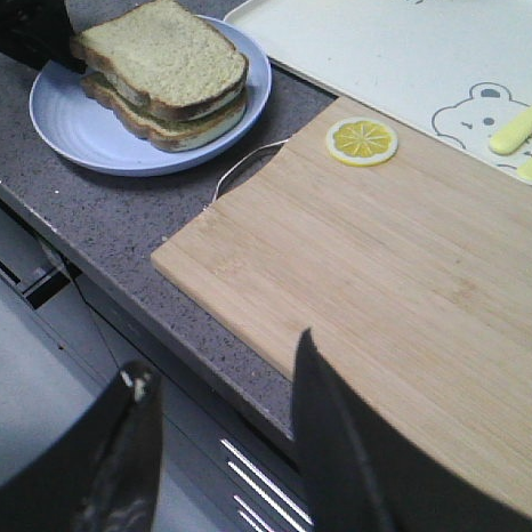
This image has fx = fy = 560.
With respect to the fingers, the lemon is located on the right.
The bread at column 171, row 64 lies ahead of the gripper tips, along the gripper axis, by 416 mm.
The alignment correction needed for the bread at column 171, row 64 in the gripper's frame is 41 mm left and 46 mm up.
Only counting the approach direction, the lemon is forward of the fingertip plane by 370 mm.
